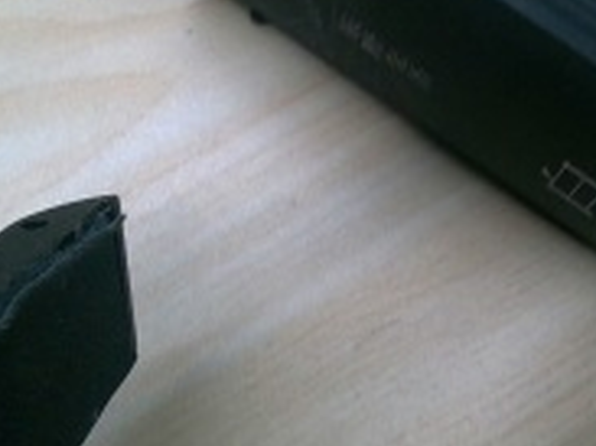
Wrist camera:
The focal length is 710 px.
The spot at pixel (4,43) is at a depth of 5.3 in.
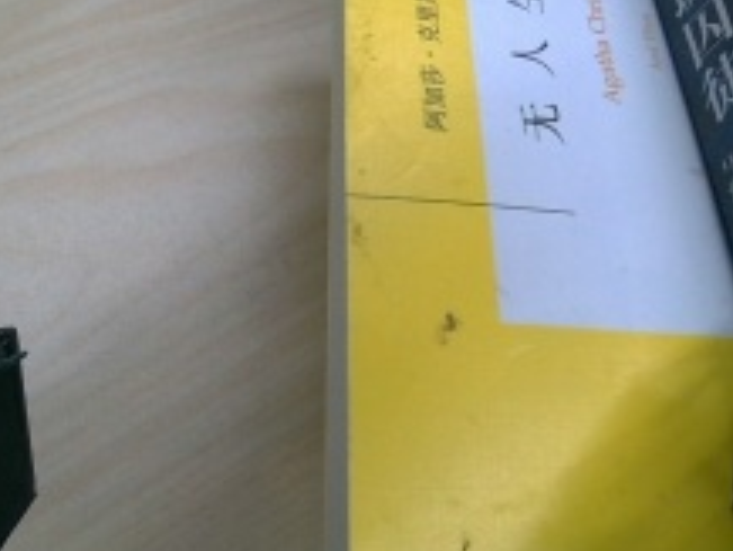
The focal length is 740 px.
The yellow book at pixel (515,403) is at a depth of 4.0 in.
